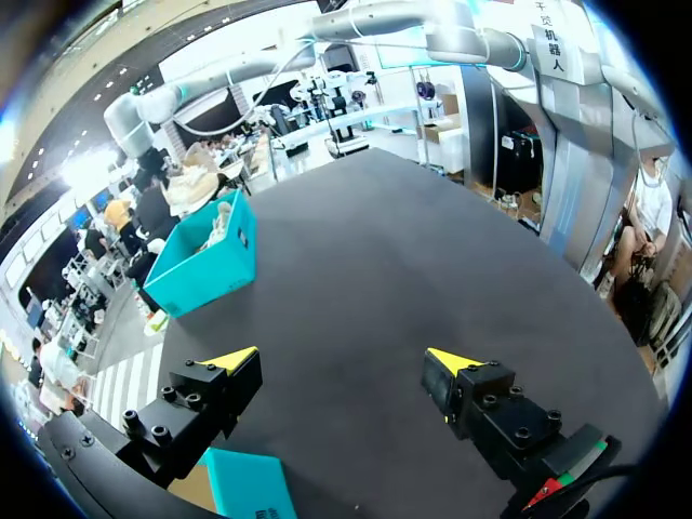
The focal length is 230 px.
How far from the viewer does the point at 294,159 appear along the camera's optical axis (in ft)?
13.14

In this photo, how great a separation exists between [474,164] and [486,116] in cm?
50.8

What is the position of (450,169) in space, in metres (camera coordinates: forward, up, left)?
(1.883, 0.919, -1.022)

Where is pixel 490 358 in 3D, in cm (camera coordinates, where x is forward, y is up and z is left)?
(26.6, -13.7, -21.6)

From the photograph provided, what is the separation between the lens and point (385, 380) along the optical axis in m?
0.30

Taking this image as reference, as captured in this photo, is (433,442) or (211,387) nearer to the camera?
(211,387)

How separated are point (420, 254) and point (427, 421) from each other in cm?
32.1

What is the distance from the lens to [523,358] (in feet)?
0.79

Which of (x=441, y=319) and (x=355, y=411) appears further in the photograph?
(x=441, y=319)

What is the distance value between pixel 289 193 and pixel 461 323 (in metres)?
0.81

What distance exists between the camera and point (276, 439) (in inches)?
10.22

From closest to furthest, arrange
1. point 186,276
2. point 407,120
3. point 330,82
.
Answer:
point 186,276 < point 330,82 < point 407,120

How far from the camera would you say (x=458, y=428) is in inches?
2.42

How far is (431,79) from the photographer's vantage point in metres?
2.44

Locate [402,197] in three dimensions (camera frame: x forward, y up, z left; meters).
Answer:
(0.634, 0.199, -0.173)

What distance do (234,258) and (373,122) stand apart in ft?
16.49

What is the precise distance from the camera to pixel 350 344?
1.170 feet

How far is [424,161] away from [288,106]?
13.855 ft

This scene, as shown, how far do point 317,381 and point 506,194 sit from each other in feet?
7.25

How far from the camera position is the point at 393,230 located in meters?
0.54

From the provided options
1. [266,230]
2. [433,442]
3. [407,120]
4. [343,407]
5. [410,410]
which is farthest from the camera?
[407,120]

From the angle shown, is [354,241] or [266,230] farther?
[266,230]

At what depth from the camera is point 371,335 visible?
1.172 ft
